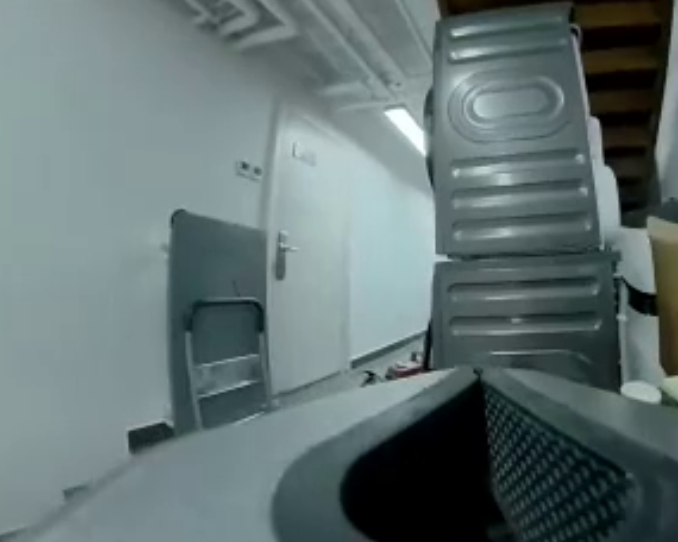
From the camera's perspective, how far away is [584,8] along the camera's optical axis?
1.247m

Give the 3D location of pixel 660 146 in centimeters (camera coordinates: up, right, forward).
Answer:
(81.8, 219.3, 171.2)

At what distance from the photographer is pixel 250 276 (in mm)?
2157

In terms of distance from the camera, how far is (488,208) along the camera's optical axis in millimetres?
932

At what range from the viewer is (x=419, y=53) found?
2375 millimetres

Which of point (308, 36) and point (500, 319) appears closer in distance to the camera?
point (500, 319)

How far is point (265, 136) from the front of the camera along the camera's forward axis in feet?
8.076

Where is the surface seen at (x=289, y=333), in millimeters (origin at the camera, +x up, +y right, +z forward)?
(-450, -361, 2736)

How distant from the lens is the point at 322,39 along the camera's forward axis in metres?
2.183

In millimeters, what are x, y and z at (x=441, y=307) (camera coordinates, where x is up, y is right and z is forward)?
(-111, 282, 1006)

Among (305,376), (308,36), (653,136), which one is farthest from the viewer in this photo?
(305,376)

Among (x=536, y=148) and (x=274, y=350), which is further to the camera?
(x=274, y=350)

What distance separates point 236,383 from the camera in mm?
2026

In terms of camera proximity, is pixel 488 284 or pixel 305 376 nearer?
pixel 488 284

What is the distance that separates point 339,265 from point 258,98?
1531 mm

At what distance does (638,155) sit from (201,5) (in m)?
3.063

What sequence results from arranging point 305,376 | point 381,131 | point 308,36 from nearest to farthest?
point 308,36 → point 305,376 → point 381,131

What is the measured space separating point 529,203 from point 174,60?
196.3 centimetres

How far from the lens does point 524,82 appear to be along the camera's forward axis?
0.869 meters

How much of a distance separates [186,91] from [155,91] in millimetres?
202

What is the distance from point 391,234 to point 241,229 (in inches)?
91.04

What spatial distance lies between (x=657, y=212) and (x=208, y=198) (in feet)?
7.618

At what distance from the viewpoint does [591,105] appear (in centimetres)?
164.4
